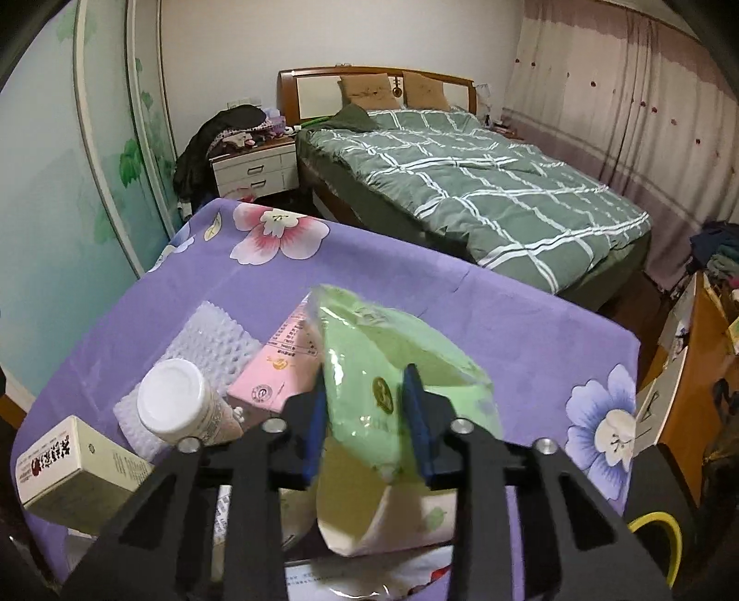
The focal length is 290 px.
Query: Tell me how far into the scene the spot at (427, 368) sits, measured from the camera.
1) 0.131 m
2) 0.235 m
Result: 1
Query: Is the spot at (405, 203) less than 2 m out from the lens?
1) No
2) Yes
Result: 2
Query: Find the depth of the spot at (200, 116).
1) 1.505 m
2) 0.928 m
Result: 1
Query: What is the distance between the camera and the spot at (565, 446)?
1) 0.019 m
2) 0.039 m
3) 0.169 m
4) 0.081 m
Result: 3
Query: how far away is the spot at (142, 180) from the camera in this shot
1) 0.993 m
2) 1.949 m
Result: 1
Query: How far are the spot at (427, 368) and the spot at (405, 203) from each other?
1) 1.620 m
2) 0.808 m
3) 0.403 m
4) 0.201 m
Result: 2
